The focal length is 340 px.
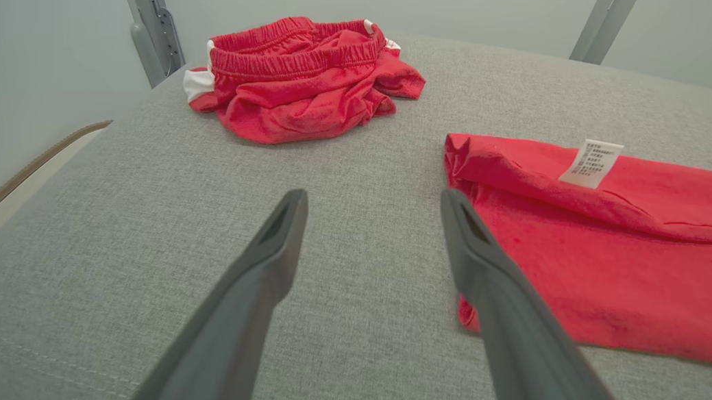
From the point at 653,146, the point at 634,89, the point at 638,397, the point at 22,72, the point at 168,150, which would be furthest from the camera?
the point at 22,72

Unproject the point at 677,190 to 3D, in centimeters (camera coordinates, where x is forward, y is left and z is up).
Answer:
(23.8, -24.2, 0.7)

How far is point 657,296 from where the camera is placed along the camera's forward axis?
18.8 centimetres

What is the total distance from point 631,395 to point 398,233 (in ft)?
0.498

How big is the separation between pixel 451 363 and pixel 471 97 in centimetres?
24.6

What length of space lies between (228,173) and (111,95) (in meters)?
0.619

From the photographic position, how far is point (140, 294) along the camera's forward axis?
7.65 inches

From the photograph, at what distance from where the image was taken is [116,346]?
18.3 centimetres

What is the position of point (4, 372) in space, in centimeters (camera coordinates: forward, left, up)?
(18.8, 20.1, -9.9)

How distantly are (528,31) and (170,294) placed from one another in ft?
2.671

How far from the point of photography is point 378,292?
19.8 cm

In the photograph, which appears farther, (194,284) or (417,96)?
(417,96)

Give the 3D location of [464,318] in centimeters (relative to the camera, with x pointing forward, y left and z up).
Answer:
(18.4, -5.9, -6.4)

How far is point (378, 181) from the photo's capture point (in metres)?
0.245

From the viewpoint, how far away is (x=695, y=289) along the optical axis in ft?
0.630

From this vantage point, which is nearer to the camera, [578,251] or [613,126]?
[578,251]

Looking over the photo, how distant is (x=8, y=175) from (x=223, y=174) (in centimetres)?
48.7

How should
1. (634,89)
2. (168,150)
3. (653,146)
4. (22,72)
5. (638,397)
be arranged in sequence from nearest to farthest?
(638,397), (168,150), (653,146), (634,89), (22,72)

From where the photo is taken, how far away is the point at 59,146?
0.559m

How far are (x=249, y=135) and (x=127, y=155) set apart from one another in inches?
3.90

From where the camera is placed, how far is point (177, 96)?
32.4 centimetres

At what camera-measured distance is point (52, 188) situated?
0.813ft
